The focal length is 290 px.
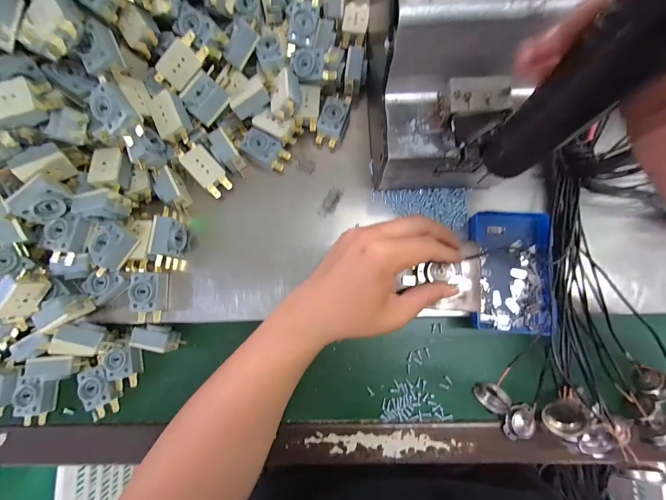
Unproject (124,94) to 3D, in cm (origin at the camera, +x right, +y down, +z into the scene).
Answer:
(-18.9, -14.1, 26.5)

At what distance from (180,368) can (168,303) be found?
0.071 meters

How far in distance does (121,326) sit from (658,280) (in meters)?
0.542

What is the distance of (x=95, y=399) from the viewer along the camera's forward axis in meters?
0.285

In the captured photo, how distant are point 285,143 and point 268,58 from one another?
0.082 metres

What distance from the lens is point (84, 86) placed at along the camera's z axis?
263mm

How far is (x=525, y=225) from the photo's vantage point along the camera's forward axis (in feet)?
0.948

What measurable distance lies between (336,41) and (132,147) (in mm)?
233

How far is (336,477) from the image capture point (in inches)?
12.26

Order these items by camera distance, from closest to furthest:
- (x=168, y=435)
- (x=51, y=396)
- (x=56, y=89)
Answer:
(x=168, y=435) → (x=56, y=89) → (x=51, y=396)

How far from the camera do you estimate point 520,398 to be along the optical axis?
0.285 m

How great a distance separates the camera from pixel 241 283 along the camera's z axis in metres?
0.295

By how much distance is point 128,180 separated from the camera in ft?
0.935

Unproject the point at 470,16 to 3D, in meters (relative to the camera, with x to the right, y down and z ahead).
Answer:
(0.083, -0.140, 0.175)

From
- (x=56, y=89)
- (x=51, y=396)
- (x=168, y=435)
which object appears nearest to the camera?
(x=168, y=435)

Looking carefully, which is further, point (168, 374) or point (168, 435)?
point (168, 374)

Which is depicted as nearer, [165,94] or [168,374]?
[165,94]

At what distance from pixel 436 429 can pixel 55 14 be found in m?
0.481

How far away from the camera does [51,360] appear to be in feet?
0.929

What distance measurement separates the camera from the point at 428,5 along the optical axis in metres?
0.173

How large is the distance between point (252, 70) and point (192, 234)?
0.617 feet

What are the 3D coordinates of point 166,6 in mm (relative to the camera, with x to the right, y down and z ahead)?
(-149, -218, 262)
